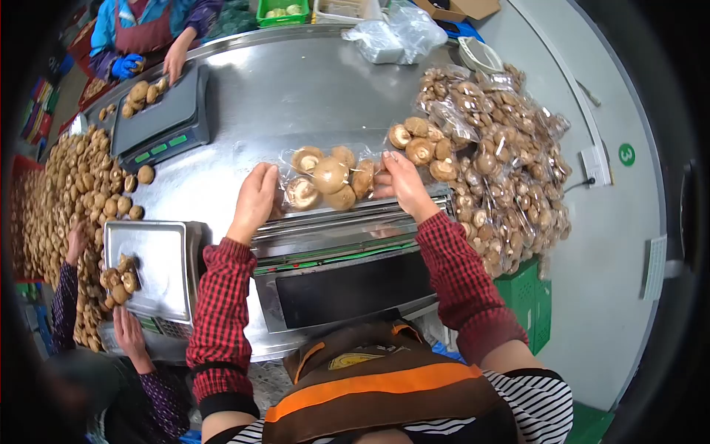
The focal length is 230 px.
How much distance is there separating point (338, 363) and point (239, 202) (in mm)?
301

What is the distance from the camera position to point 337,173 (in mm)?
369

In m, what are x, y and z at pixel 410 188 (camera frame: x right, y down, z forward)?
(0.098, -0.046, 0.379)

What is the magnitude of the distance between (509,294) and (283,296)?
3.236ft

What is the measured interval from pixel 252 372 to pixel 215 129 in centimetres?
145.1

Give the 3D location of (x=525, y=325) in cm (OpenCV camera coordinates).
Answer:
(87.9, 56.2, 80.5)

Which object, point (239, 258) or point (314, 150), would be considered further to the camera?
point (314, 150)

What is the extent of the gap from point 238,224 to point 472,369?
1.264ft

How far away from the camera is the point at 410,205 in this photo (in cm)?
39.7

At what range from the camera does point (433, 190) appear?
0.516m

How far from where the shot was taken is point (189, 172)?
0.539m

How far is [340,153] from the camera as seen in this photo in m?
0.390

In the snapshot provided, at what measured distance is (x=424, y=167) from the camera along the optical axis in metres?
0.531

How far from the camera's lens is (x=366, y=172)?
38.6cm

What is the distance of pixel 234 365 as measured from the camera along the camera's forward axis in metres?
0.255

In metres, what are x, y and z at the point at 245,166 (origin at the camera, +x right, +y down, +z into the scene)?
(-0.224, -0.101, 0.427)

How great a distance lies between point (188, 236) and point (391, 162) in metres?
0.504

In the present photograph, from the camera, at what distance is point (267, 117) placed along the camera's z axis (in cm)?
60.9

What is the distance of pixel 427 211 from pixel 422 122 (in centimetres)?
21.3
